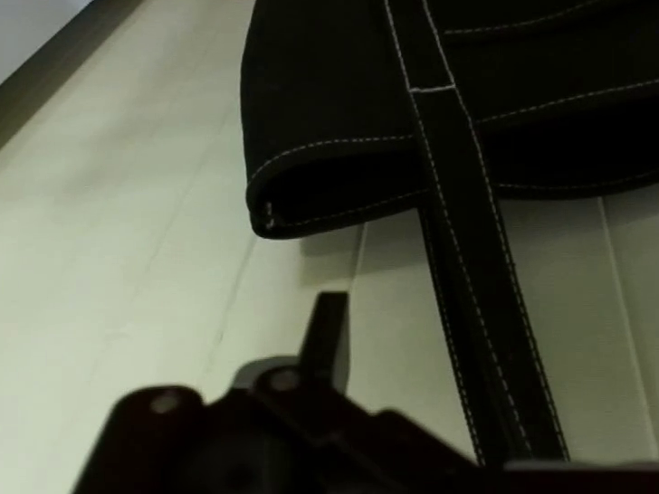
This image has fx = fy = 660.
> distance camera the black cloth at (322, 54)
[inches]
The black cloth at (322, 54) sits about 16 in away.
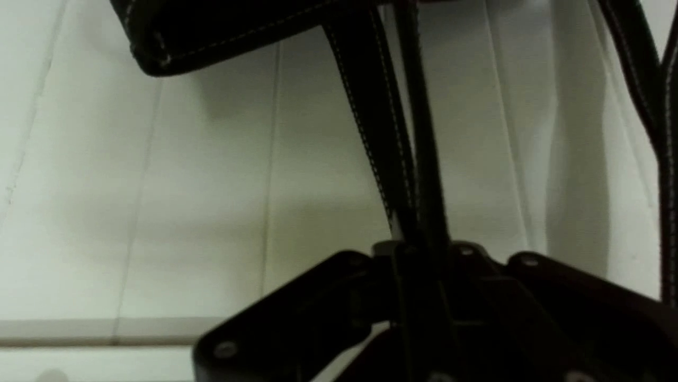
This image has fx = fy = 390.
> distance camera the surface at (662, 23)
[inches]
The surface at (662, 23) sits about 11 in away.
